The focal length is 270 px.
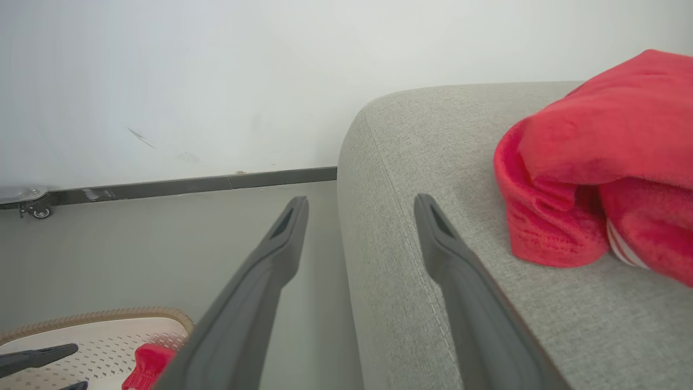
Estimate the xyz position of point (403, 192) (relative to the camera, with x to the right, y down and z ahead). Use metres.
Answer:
(0.053, -0.021, 0.249)

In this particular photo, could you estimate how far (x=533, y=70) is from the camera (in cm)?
64.8

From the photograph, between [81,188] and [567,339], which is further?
[81,188]

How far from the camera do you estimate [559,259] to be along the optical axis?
0.162m

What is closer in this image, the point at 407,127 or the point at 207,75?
the point at 407,127

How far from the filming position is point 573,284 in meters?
0.158

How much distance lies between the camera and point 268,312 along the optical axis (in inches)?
3.00

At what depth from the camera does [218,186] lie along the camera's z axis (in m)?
0.781

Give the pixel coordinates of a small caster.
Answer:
[35, 212]

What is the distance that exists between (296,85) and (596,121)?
598 mm

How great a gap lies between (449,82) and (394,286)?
0.618m

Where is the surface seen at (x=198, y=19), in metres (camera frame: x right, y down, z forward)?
(-0.288, -0.380, 0.508)

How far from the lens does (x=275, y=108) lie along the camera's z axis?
65.1cm

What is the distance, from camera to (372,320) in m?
0.251

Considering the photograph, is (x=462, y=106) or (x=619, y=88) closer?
(x=619, y=88)

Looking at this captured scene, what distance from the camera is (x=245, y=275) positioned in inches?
2.97

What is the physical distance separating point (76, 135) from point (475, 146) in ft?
2.884

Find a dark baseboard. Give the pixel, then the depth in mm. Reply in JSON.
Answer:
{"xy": [216, 181], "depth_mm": 771}

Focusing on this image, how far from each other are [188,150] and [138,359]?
1.734 ft
